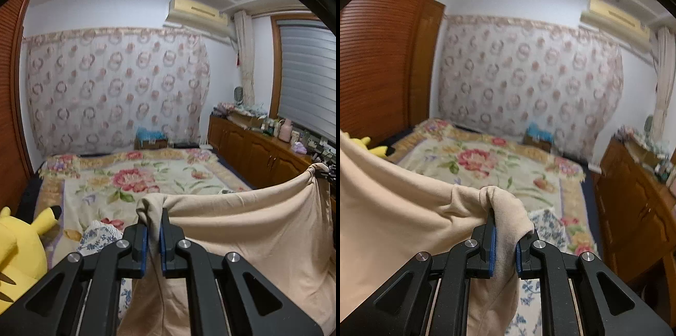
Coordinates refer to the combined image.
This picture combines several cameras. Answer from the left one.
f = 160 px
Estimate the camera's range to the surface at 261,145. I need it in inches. 55.5 inches
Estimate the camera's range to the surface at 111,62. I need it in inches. 55.5 inches
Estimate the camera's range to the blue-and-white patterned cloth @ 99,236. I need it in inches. 20.1 inches
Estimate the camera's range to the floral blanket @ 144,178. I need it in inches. 39.4 inches
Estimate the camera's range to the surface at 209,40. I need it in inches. 63.2 inches
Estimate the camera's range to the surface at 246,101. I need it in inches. 71.0 inches
